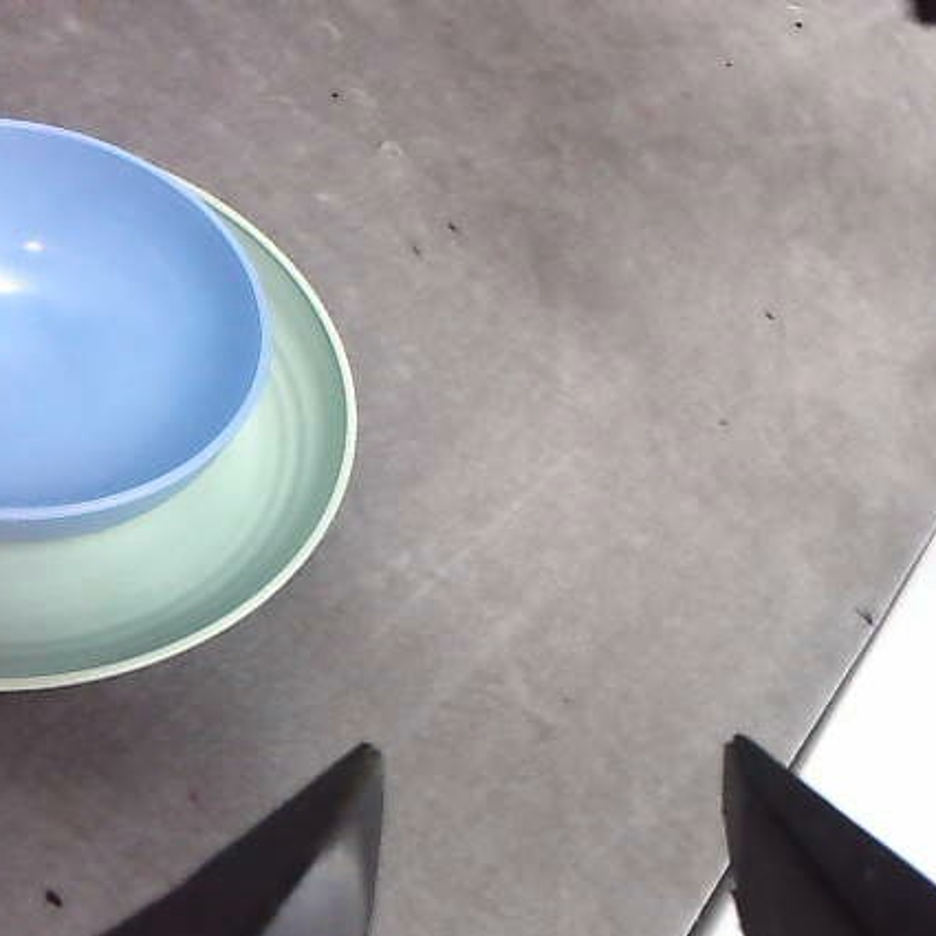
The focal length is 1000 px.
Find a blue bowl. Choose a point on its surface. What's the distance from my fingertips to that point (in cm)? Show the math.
Where the fingertips would meet: at (564, 770), depth ≈ 12.3 cm
Blue bowl: at (51, 320), depth ≈ 31.8 cm
Forward = object depth - fingertip depth = 31.8 - 12.3 = 19.5 cm
Right of the fingertips ≈ -16.0 cm
Down from the fingertips ≈ -9.6 cm
Total distance = √(forward² + right² + down²) = √(19.5² + (-16.0)² + (-9.6)²) = 27.0 cm
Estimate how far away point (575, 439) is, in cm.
41.4
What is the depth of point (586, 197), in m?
0.485
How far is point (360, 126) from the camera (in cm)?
44.1
